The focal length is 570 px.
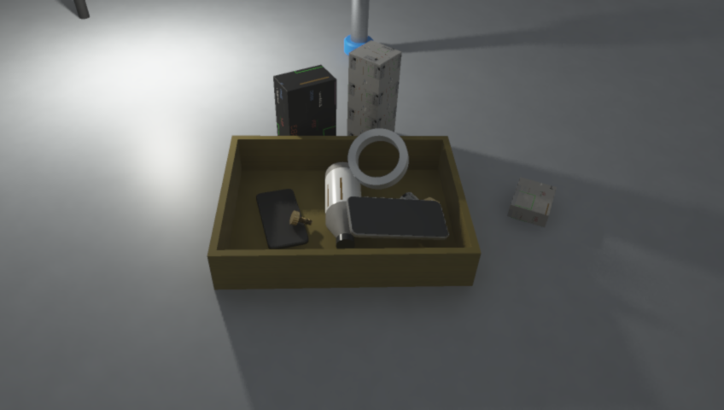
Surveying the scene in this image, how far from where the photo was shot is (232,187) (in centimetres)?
96.7

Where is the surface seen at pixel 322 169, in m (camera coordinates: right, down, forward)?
(-0.076, -0.068, 1.083)

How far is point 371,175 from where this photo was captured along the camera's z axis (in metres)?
1.078

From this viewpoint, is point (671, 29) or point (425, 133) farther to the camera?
point (671, 29)

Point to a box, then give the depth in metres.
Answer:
[372,88], 1.048 metres

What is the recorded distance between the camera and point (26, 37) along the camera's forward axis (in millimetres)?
1448

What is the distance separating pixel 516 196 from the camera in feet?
3.304

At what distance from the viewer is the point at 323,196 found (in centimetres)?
102.8

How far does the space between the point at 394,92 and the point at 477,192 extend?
9.85 inches

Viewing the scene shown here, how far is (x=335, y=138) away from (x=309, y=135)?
67 mm

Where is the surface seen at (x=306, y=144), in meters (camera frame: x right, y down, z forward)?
(-0.103, -0.111, 1.042)

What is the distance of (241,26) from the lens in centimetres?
154.0

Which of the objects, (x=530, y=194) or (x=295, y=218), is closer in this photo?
(x=295, y=218)

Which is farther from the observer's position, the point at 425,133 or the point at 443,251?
the point at 425,133

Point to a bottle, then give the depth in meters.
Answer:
[336, 202], 0.926 meters

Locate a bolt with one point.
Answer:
(298, 219)

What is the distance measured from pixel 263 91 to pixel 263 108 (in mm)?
69

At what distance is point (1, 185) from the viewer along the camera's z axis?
40.14 inches

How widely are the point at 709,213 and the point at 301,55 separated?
38.16 inches

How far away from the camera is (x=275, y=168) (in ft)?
3.529
